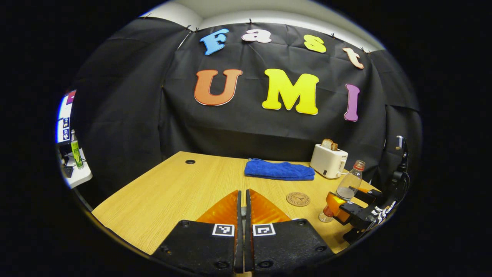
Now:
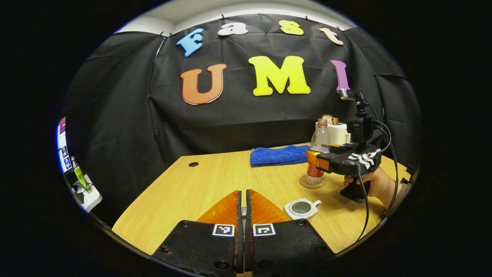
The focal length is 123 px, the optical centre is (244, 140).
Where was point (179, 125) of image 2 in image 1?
[184, 122]
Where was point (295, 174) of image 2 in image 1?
[284, 190]
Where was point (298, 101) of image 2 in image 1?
[304, 121]
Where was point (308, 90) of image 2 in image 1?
[315, 112]
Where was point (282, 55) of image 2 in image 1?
[298, 71]
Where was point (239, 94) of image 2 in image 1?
[248, 103]
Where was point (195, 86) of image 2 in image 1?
[208, 87]
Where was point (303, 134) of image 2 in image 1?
[301, 154]
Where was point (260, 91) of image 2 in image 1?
[269, 105]
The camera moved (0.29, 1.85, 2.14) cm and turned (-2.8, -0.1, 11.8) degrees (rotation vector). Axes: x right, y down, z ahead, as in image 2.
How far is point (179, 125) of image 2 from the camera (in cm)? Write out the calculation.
Match in image 1: (184, 122)
Lens distortion: too large to triangulate
Depth ≈ 64.7 cm
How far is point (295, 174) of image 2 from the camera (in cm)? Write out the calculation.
Match in image 1: (284, 190)
Lens distortion: too large to triangulate
Depth ≈ 38.9 cm
